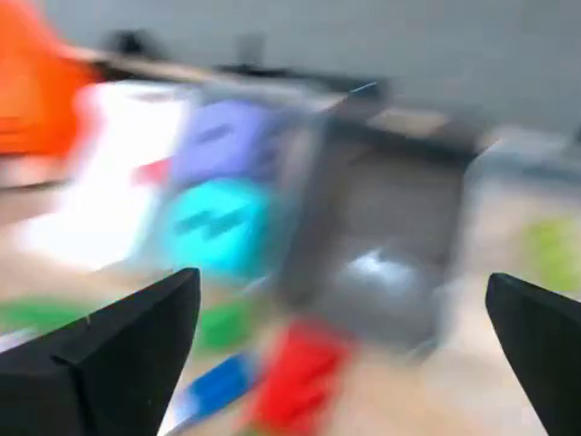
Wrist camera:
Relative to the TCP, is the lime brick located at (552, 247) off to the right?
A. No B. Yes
B. Yes
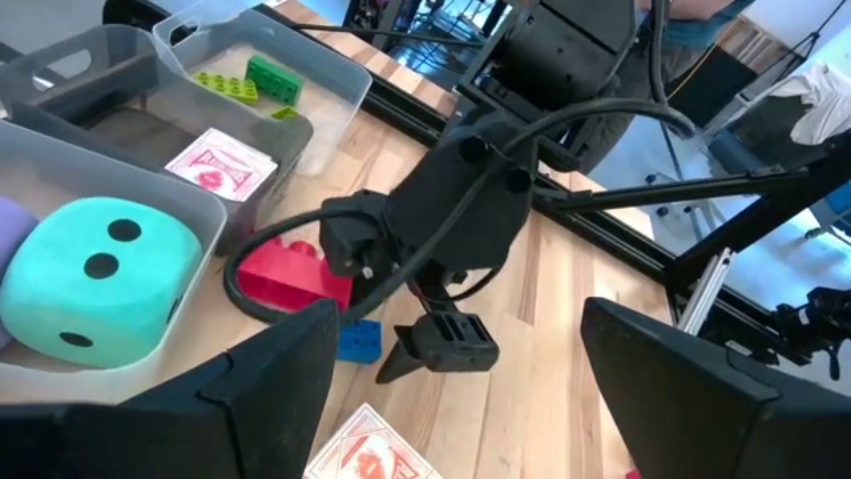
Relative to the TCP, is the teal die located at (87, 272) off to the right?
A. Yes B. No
B. No
